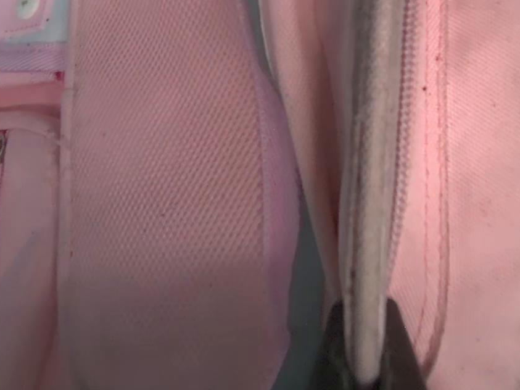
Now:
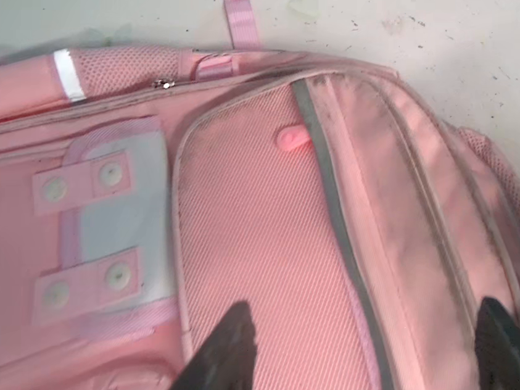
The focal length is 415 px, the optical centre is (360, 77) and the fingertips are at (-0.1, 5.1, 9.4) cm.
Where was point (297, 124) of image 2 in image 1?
out of view
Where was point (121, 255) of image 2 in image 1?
out of view
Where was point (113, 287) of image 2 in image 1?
[20, 15]
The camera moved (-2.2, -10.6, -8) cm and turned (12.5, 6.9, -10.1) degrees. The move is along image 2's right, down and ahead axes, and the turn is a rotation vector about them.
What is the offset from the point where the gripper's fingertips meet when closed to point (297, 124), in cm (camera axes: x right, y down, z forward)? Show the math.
In image 1: out of view, so can't triangulate
Depth ≈ 28.7 cm
Right of the camera ≈ -4.4 cm
Down from the camera ≈ 3.0 cm
From the fingertips = (right, down, depth) - fingertips = (-4.4, 3.0, 28.7) - (-0.1, 5.1, 9.4) = (-4.3, -2.1, 19.3) cm
Is that point where the fingertips would close? no
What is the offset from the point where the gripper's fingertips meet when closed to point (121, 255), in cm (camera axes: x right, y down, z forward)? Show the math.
In image 1: out of view, so can't triangulate
Depth ≈ 25.6 cm
Right of the camera ≈ -14.7 cm
Down from the camera ≈ 10.2 cm
From the fingertips = (right, down, depth) - fingertips = (-14.7, 10.2, 25.6) - (-0.1, 5.1, 9.4) = (-14.6, 5.1, 16.2) cm
Is that point where the fingertips would close? no
